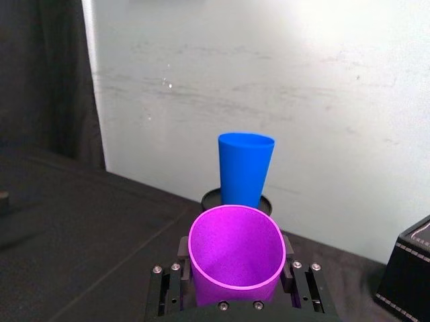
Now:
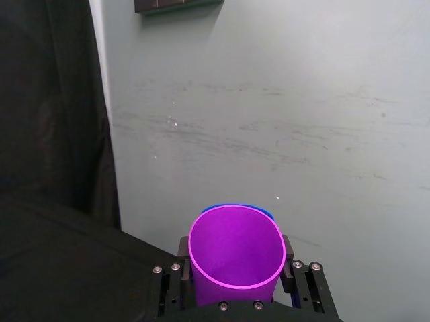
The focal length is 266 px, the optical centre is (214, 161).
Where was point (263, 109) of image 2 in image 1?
[254, 71]
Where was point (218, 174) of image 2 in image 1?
[211, 132]
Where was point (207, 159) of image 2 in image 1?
[201, 119]
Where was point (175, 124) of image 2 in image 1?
[170, 86]
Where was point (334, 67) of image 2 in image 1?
[320, 33]
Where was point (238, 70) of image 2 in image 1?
[232, 34]
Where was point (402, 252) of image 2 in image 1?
[367, 195]
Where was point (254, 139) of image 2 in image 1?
[246, 100]
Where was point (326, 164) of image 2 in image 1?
[308, 121]
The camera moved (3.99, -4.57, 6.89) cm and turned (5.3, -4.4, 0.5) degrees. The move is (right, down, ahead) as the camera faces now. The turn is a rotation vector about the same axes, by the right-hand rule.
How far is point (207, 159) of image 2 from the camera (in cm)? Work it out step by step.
Same point in image 1: (201, 119)
Lens distortion: small
Corrected for the turn = (201, 119) rotated by (-5.3, 4.4, -0.5) degrees = (221, 144)
Parallax in y = 144 − 159 = -15 px
Pixels from centre = 144 − 161 = -17 px
Depth = (focal length × move down − pixels from centre × move ahead) / parallax = (266 × (-4.57) − (-17) × 6.89) / (-15) = (-1215.62 − (-117.13)) / (-15) = -1098.49 / (-15) = 73.2 cm
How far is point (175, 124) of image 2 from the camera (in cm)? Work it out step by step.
Same point in image 1: (170, 86)
Lens distortion: small
Corrected for the turn = (170, 86) rotated by (-5.3, 4.4, -0.5) degrees = (191, 113)
Parallax in x = 191 − 175 = 16 px
Pixels from centre = 191 − 214 = -23 px
Depth = (focal length × move right − pixels from centre × move ahead) / parallax = (266 × 3.99 − (-23) × 6.89) / 16 = (1061.34 − (-158.47)) / 16 = 1219.81 / 16 = 76.2 cm
